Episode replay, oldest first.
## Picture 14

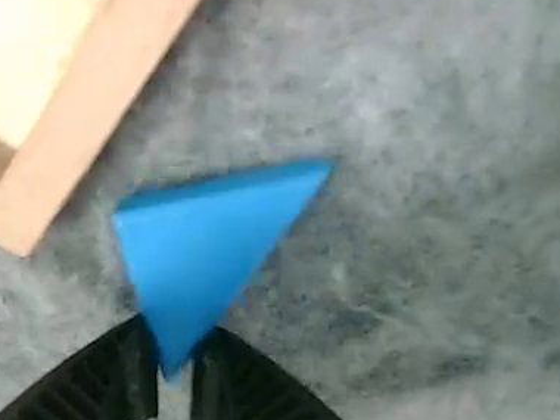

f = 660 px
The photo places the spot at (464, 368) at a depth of 0.125 m.
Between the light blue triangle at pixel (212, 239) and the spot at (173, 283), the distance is 0.011 m.
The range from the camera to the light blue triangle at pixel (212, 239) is 0.104 m.
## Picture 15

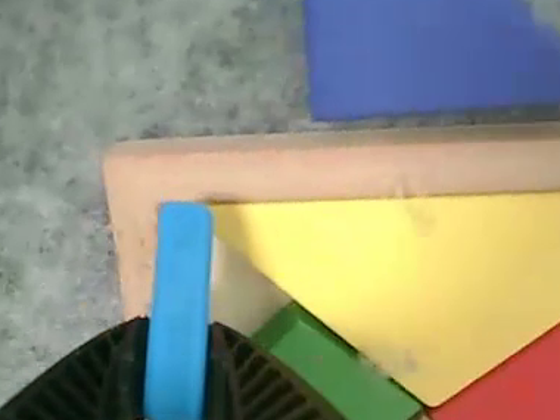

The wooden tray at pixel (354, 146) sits 0.116 m from the camera.
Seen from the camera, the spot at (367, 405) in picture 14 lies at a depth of 0.129 m.
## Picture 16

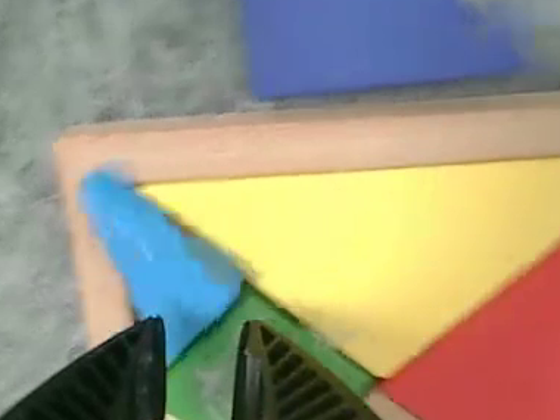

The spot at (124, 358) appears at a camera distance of 0.110 m.
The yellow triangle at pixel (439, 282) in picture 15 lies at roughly 0.128 m from the camera.
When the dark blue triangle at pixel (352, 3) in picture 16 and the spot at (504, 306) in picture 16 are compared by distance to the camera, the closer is the dark blue triangle at pixel (352, 3) in picture 16.
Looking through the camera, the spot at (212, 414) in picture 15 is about 0.108 m away.
